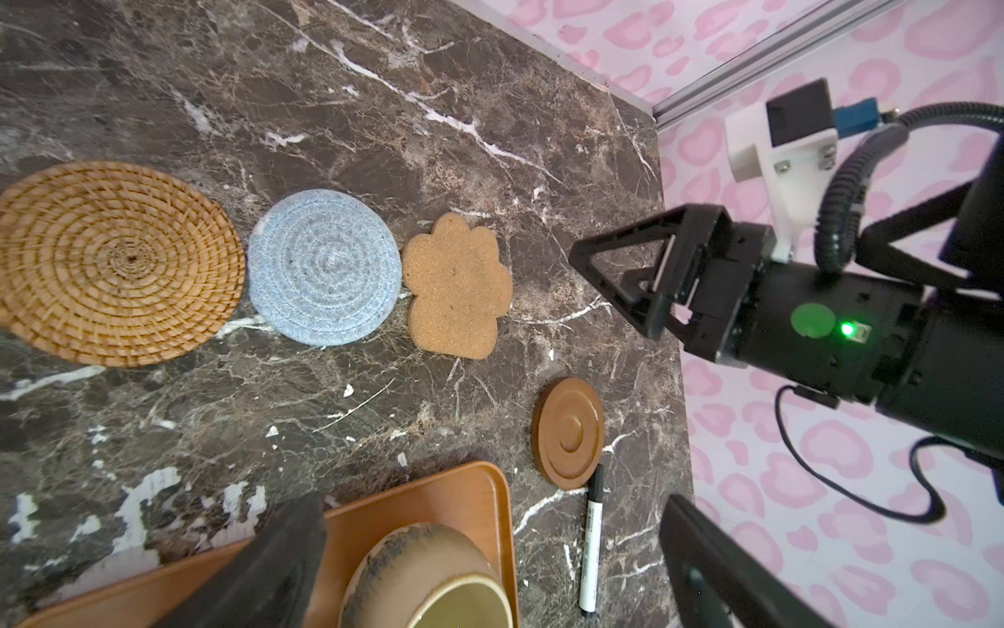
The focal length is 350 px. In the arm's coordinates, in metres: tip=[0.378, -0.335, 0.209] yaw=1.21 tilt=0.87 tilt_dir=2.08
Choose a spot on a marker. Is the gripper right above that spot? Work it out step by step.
Marker: at (590, 548)
Going straight down, the gripper lands at: (315, 428)
Gap right in the picture ≈ 0.285 m
Gap up in the picture ≈ -0.143 m
Picture right, in the arm's axes = (cos(yaw), sin(yaw)) = (cos(1.21), sin(1.21)) = (0.353, 0.936)
Picture up, in the arm's axes = (-sin(yaw), cos(yaw)) = (-0.936, 0.353)
Move = gap right * picture right + gap up * picture up = 0.285 * (0.353, 0.936) + (-0.143) * (-0.936, 0.353) = (0.234, 0.216) m
Target = tip + move = (0.378, -0.335) + (0.234, 0.216) = (0.612, -0.119) m
Length of the move = sqrt(0.234^2 + 0.216^2) = 0.318 m
Lined up (within 0.02 m)? 0.318 >= 0.02, so no
